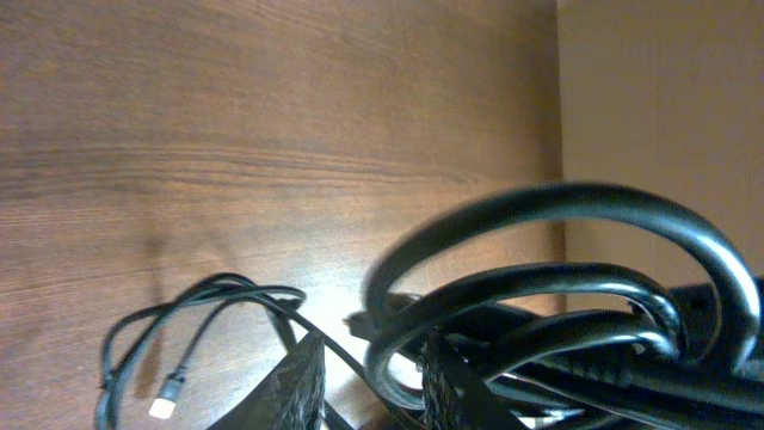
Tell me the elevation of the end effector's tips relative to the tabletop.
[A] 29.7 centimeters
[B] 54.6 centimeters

[A] 29.7 centimeters

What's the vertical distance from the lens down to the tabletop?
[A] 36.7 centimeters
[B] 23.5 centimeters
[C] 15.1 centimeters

[A] 36.7 centimeters

